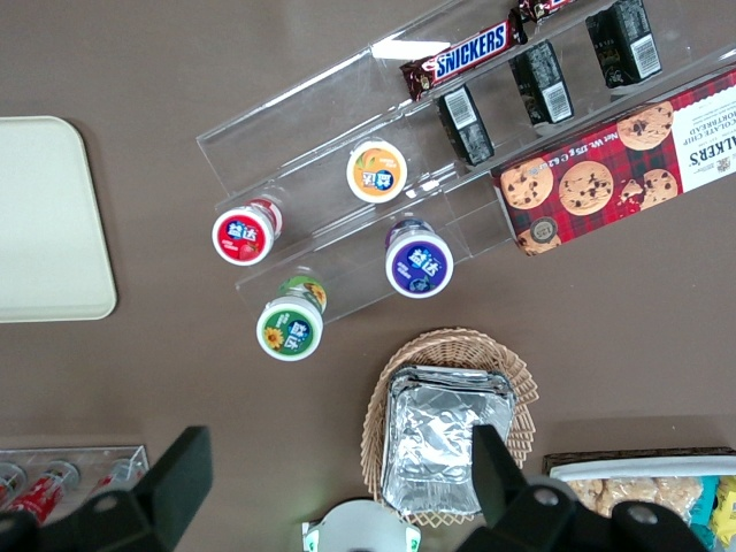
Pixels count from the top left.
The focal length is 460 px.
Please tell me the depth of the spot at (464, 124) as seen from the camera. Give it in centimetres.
40.1 centimetres
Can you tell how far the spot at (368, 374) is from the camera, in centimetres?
64.1 centimetres
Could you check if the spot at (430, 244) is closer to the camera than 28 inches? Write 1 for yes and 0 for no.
1
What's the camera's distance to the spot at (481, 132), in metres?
0.401 metres
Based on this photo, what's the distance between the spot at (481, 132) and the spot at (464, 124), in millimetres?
17 millimetres
